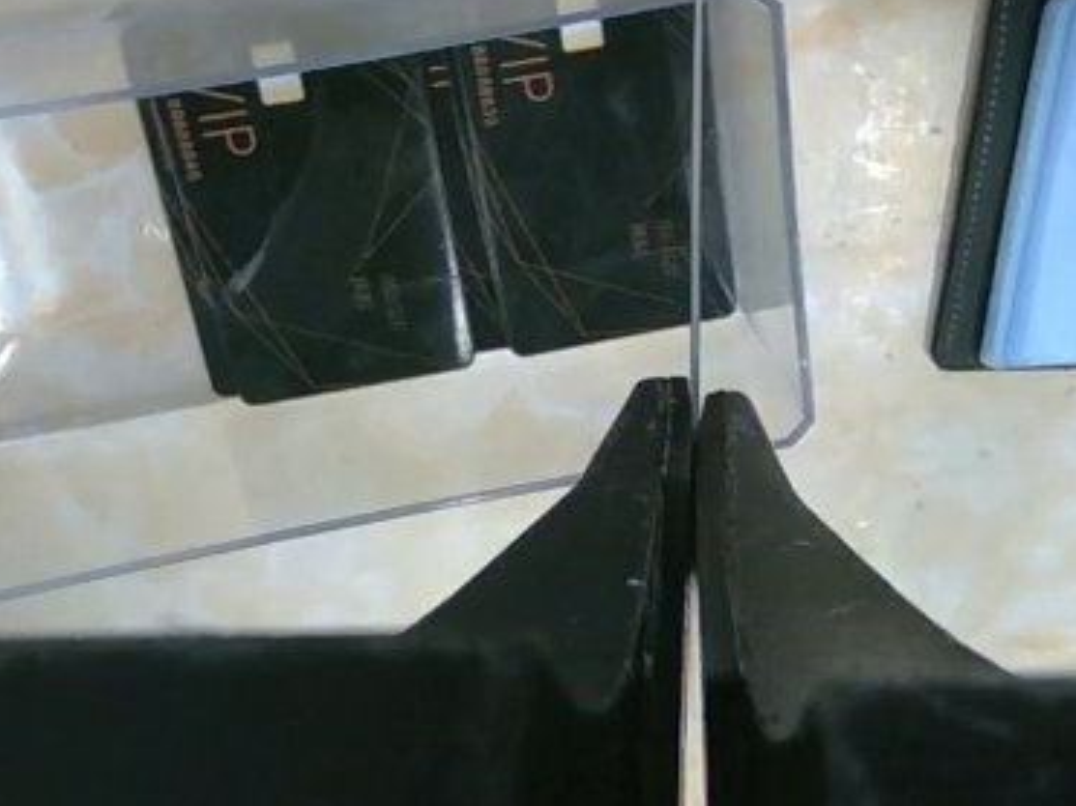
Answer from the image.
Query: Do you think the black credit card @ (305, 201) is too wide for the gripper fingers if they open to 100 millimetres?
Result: No
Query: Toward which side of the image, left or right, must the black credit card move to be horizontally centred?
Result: Right
